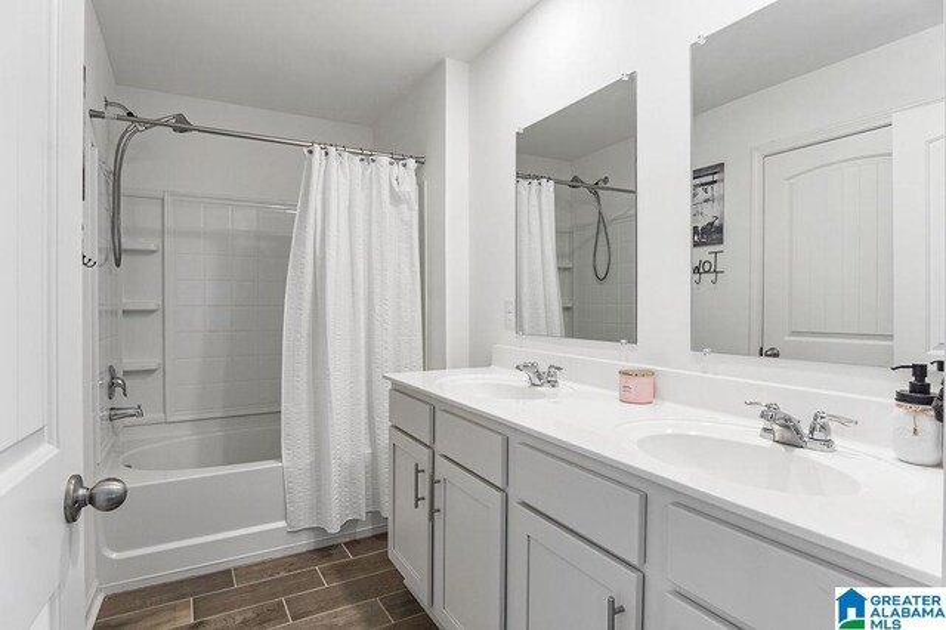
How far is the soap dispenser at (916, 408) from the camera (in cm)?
96.2
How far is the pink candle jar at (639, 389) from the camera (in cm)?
154.4
